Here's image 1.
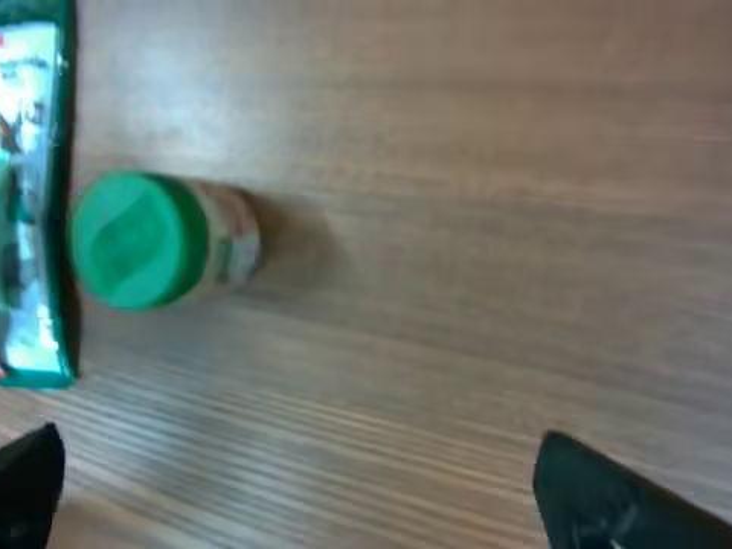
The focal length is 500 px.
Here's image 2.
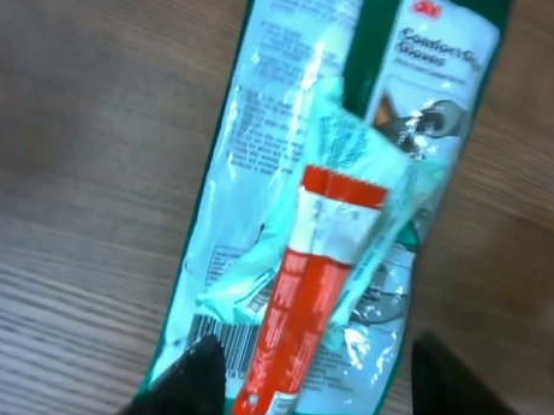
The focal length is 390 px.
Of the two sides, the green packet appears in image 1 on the left.
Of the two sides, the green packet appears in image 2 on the right.
